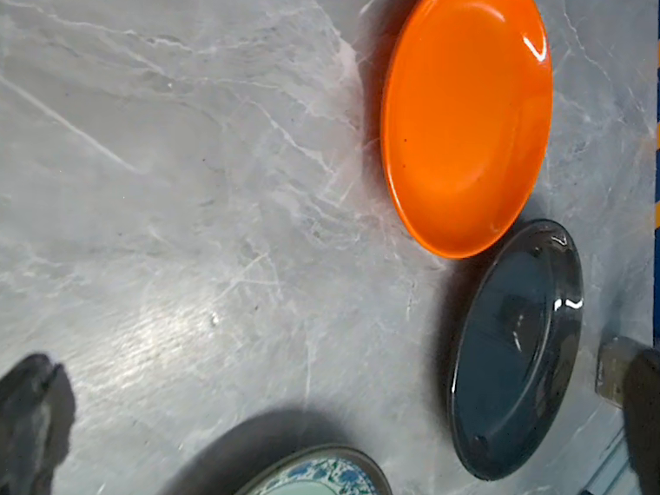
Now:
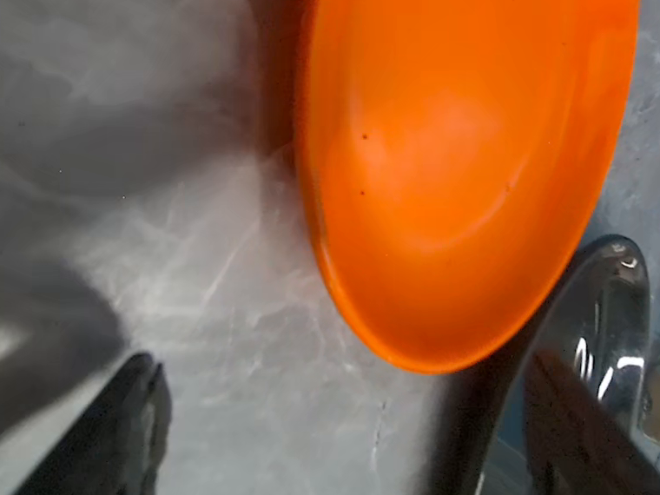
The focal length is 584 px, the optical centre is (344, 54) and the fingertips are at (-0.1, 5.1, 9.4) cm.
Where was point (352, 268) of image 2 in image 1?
[401, 191]
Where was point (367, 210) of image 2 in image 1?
[407, 172]
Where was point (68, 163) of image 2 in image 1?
[303, 135]
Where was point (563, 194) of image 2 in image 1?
[510, 185]
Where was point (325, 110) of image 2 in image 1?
[391, 123]
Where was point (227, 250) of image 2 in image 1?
[349, 181]
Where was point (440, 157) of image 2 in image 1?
[442, 154]
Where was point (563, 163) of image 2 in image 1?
[510, 169]
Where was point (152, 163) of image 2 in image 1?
[325, 139]
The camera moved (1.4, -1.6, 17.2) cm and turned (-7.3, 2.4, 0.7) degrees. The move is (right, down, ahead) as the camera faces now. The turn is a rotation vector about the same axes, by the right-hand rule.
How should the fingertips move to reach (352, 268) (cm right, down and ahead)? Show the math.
Match in image 1: (401, 191)
Lens distortion: small
Without the rotation = (401, 191) rotated by (7.3, -2.4, -0.7) degrees = (377, 114)
Disparity in y = 114 - 268 = -154 px
Pixels from centre = 114 - 54 = 60 px
Depth = (focal length × move down - pixels from centre × move ahead) / disparity = (584 × (-1.6) - 60 × 17.2) / (-154) = (-934.4 - 1032) / (-154) = -1966.4 / (-154) = 12.8 cm
Right of the camera ≈ 0.2 cm
Down from the camera ≈ 4.4 cm
From the fingertips = (right, down, depth) - fingertips = (0.2, 4.4, 12.8) - (-0.1, 5.1, 9.4) = (0.3, -0.7, 3.4) cm
Between the fingers? no
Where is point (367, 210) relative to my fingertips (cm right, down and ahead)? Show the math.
Match in image 1: (407, 172)
Lens distortion: small, but non-square pixels can throw off triangulation
Depth ≈ 13.6 cm
Right of the camera ≈ 0.5 cm
Down from the camera ≈ 3.4 cm
From the fingertips = (right, down, depth) - fingertips = (0.5, 3.4, 13.6) - (-0.1, 5.1, 9.4) = (0.6, -1.7, 4.2) cm
Between the fingers? no
